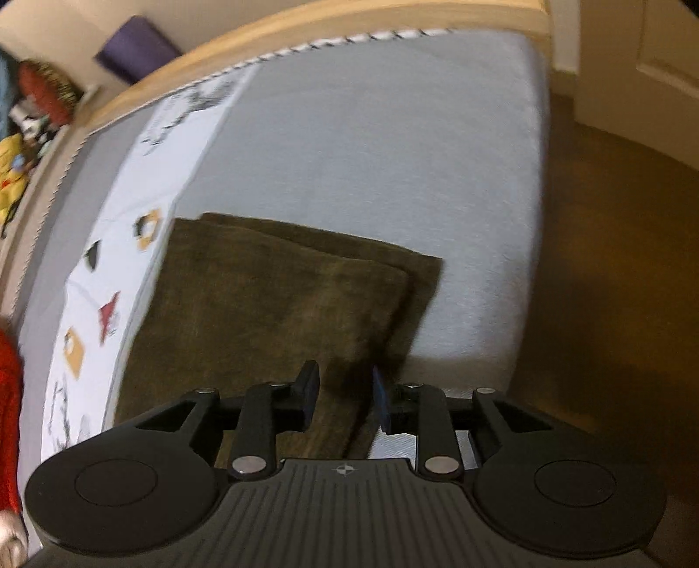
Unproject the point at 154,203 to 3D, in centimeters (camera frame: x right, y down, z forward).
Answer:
(-25.3, -11.8, 37.0)

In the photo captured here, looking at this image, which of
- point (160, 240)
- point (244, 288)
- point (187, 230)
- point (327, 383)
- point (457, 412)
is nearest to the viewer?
point (457, 412)

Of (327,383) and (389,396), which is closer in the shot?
(389,396)

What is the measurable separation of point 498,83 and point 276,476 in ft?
0.98

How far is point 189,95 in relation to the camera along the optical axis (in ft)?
1.51

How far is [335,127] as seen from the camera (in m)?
0.27

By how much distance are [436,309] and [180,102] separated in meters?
0.58

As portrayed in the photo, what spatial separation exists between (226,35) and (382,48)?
0.34 metres

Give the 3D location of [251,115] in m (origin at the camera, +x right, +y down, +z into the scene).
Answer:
(-0.112, -0.209, 0.336)

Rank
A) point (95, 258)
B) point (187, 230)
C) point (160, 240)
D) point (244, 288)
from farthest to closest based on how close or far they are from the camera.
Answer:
point (95, 258)
point (160, 240)
point (187, 230)
point (244, 288)

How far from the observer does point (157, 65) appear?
80.2 cm

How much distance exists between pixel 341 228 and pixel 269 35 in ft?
1.13

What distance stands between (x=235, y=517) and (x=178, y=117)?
0.58 metres

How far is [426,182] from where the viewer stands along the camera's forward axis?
0.699 feet

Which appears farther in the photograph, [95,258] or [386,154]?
[95,258]

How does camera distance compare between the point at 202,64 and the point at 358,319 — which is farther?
the point at 202,64

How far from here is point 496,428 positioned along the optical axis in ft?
0.22

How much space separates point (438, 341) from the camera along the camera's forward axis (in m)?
0.18

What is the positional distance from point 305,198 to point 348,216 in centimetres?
4.6

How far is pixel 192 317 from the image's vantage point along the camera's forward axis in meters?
0.24

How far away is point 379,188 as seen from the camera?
0.746 feet

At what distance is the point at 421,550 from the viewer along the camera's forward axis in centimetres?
3.6

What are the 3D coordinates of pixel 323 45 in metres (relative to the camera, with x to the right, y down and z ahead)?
(-0.029, -0.314, 0.330)
